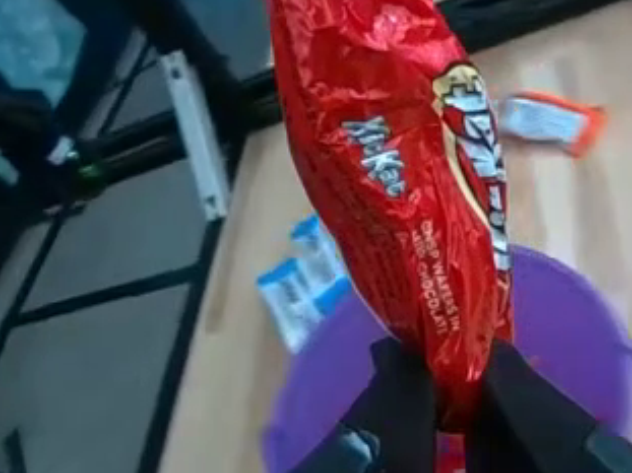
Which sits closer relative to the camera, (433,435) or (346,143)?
(433,435)

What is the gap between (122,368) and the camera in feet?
6.452

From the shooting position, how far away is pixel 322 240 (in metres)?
0.492

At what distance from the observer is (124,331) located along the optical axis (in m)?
2.070

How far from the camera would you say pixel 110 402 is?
1891 mm

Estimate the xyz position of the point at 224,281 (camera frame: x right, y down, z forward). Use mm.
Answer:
(-71, 36, 542)

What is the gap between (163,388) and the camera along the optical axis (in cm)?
49.7

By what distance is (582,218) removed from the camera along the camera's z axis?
40.0 centimetres

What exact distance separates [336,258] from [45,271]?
91.24 inches

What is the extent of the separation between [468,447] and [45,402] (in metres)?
2.174

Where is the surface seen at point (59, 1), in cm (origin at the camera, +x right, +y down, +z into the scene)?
(-112.2, -104.4, 313.2)

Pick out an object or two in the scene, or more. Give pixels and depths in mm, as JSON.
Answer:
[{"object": "red candy", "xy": [399, 124], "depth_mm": 101}]

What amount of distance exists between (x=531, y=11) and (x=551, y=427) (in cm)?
53.3

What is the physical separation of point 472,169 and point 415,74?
0.017 meters

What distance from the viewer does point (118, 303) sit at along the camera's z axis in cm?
218.5

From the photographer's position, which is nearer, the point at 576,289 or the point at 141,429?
the point at 576,289

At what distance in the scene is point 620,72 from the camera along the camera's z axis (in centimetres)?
46.5

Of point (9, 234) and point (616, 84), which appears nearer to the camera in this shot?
point (616, 84)
